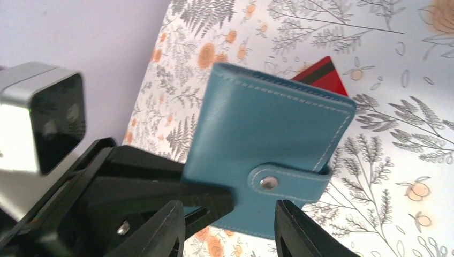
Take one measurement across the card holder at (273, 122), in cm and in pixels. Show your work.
True size: about 8.2 cm
Edge pixels: (193, 137), (332, 174)
Size in pixels = sqrt((332 - 193)^2 + (174 - 137)^2) = 144 px
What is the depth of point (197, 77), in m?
0.369
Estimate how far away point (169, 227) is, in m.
0.076
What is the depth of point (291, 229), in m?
0.075
